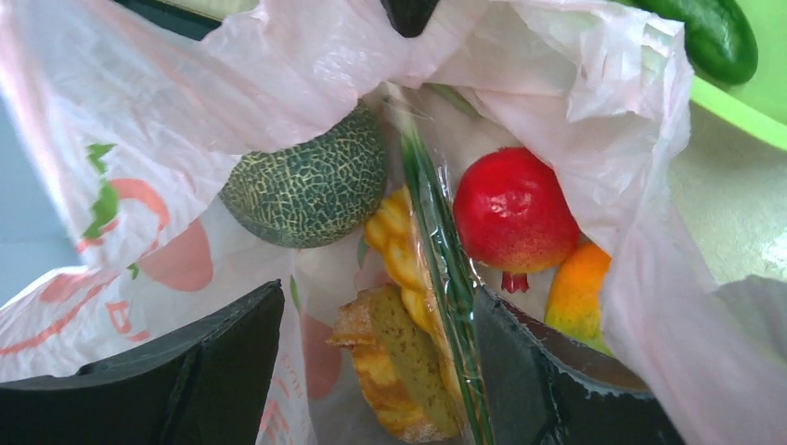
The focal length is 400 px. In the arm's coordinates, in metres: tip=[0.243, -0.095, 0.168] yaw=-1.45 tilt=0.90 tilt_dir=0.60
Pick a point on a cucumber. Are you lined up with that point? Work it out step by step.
Cucumber: pixel (719, 34)
Going straight down, the gripper lands at: (470, 257)
Offset right in the picture ≈ 0.118 m
Offset up in the picture ≈ 0.117 m
Picture right, in the arm's axes = (cos(yaw), sin(yaw)) = (cos(-1.45), sin(-1.45)) = (0.121, -0.993)
Picture up, in the arm's axes = (-sin(yaw), cos(yaw)) = (0.993, 0.121)
Move = offset right * picture right + offset up * picture up = 0.118 * (0.121, -0.993) + 0.117 * (0.993, 0.121) = (0.130, -0.103) m
Goal = tip + move = (0.243, -0.095) + (0.130, -0.103) = (0.373, -0.198) m
Distance to move = sqrt(0.130^2 + (-0.103)^2) = 0.166 m
Lined up (within 0.02 m)? 0.166 >= 0.02, so no
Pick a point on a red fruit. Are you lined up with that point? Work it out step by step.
Red fruit: pixel (517, 227)
Going straight down, the gripper lands at: (470, 257)
Offset right in the picture ≈ 0.030 m
Offset up in the picture ≈ 0.020 m
Picture right, in the arm's axes = (cos(yaw), sin(yaw)) = (cos(-1.45), sin(-1.45)) = (0.121, -0.993)
Picture up, in the arm's axes = (-sin(yaw), cos(yaw)) = (0.993, 0.121)
Move = offset right * picture right + offset up * picture up = 0.030 * (0.121, -0.993) + 0.020 * (0.993, 0.121) = (0.023, -0.027) m
Goal = tip + move = (0.243, -0.095) + (0.023, -0.027) = (0.266, -0.122) m
Distance to move = sqrt(0.023^2 + (-0.027)^2) = 0.035 m
Lined up (within 0.02 m)? 0.035 >= 0.02, so no
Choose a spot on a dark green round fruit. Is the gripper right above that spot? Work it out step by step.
Dark green round fruit: pixel (302, 192)
Going straight down, the gripper lands at: (470, 257)
Offset right in the picture ≈ -0.091 m
Offset up in the picture ≈ 0.038 m
Picture right, in the arm's axes = (cos(yaw), sin(yaw)) = (cos(-1.45), sin(-1.45)) = (0.121, -0.993)
Picture up, in the arm's axes = (-sin(yaw), cos(yaw)) = (0.993, 0.121)
Move = offset right * picture right + offset up * picture up = -0.091 * (0.121, -0.993) + 0.038 * (0.993, 0.121) = (0.027, 0.095) m
Goal = tip + move = (0.243, -0.095) + (0.027, 0.095) = (0.270, 0.000) m
Distance to move = sqrt(0.027^2 + 0.095^2) = 0.099 m
Lined up (within 0.02 m)? 0.099 >= 0.02, so no
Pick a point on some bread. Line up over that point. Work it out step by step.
Bread: pixel (392, 348)
Going straight down, the gripper lands at: (470, 257)
Offset right in the picture ≈ -0.052 m
Offset up in the picture ≈ -0.065 m
Picture right, in the arm's axes = (cos(yaw), sin(yaw)) = (cos(-1.45), sin(-1.45)) = (0.121, -0.993)
Picture up, in the arm's axes = (-sin(yaw), cos(yaw)) = (0.993, 0.121)
Move = offset right * picture right + offset up * picture up = -0.052 * (0.121, -0.993) + (-0.065) * (0.993, 0.121) = (-0.071, 0.044) m
Goal = tip + move = (0.243, -0.095) + (-0.071, 0.044) = (0.172, -0.051) m
Distance to move = sqrt((-0.071)^2 + 0.044^2) = 0.084 m
Already lined up (within 0.02 m)? 0.084 >= 0.02, so no
